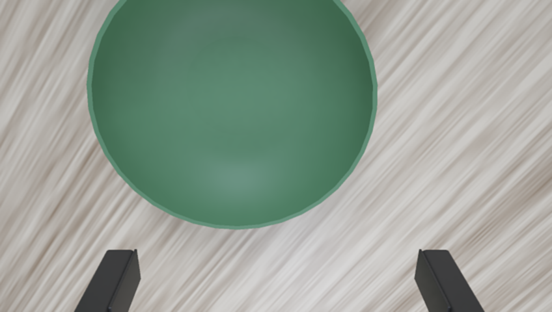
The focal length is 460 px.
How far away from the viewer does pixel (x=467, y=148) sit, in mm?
Approx. 358 mm.

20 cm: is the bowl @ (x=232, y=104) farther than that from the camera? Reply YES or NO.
YES.

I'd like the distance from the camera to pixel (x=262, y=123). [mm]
Approx. 338 mm.

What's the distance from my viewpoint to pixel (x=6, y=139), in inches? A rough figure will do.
Approx. 13 in.

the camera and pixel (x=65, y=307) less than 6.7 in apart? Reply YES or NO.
NO.

